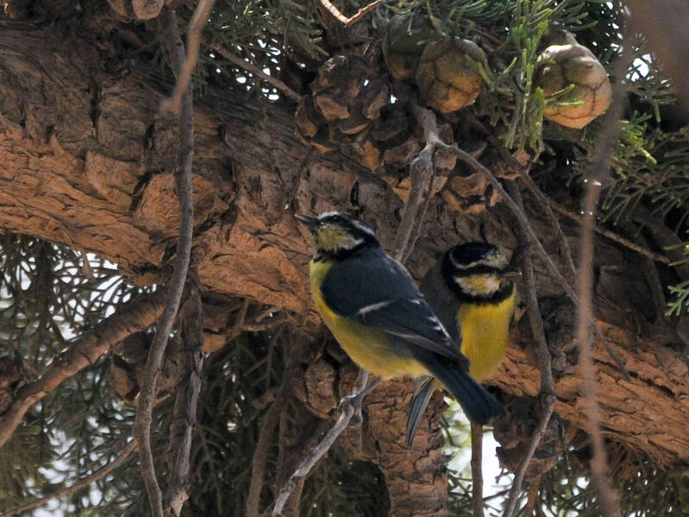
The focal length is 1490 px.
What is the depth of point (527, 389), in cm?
57.5
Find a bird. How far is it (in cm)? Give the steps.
Position in the image: (385, 313)
Edges: (297, 215), (484, 423)
Apparent size = sqrt((484 - 297)^2 + (423 - 215)^2) = 280 px
Actual size ≈ 10.7 cm
Depth = focal length * actual size / apparent size = 1490 * 10.7 / 280 = 56.9 cm
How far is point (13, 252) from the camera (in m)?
0.604
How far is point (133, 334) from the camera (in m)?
0.570
